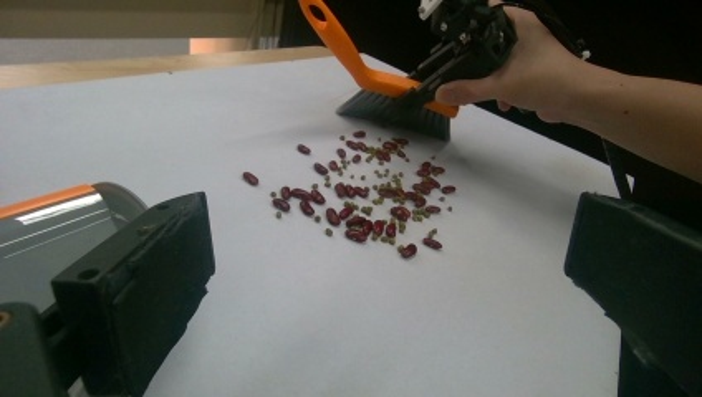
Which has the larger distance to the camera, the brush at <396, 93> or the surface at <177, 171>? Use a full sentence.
In this photo, of the brush at <396, 93> and the surface at <177, 171>, the more distant one is the brush at <396, 93>.

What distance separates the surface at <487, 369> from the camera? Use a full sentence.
The depth of the surface at <487, 369> is 20.3 centimeters.

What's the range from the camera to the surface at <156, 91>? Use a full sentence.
The range from the camera to the surface at <156, 91> is 37.2 centimeters.

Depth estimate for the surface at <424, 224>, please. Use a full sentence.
From where the picture was taken, the surface at <424, 224> is about 30.1 centimeters away.

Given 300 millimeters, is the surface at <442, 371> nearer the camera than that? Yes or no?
Yes

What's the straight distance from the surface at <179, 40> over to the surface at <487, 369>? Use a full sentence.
The Euclidean distance from the surface at <179, 40> to the surface at <487, 369> measures 169.1 centimeters.

